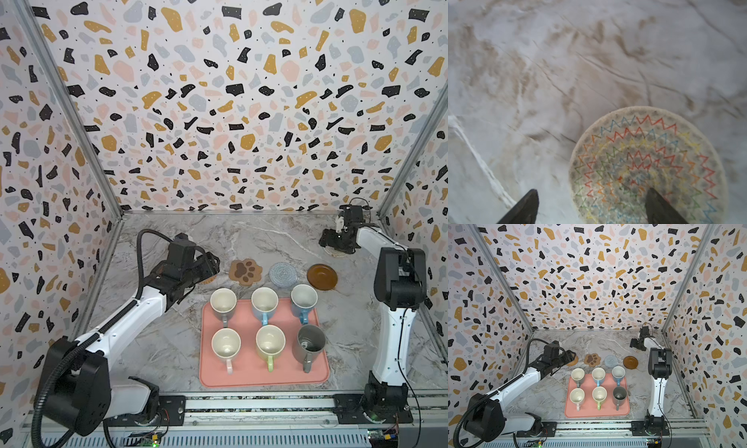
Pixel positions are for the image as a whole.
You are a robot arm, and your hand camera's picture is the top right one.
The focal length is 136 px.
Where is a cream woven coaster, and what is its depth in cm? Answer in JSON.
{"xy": [648, 166], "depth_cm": 9.8}
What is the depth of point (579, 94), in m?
0.118
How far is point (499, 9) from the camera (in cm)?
14.2
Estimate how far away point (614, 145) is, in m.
0.102
